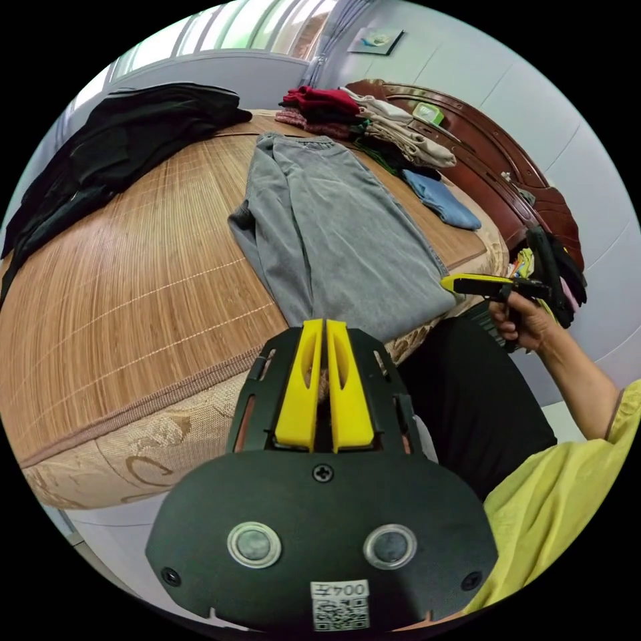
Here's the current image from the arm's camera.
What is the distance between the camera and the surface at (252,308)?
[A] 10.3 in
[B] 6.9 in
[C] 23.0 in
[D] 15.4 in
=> B
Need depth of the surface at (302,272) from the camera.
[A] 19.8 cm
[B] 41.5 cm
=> A
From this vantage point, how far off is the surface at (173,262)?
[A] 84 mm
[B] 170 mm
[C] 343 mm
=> B
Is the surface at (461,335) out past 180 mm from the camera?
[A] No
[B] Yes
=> B
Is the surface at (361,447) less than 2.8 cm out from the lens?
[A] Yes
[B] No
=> B
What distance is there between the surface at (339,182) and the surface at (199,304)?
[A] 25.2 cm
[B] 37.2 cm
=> B
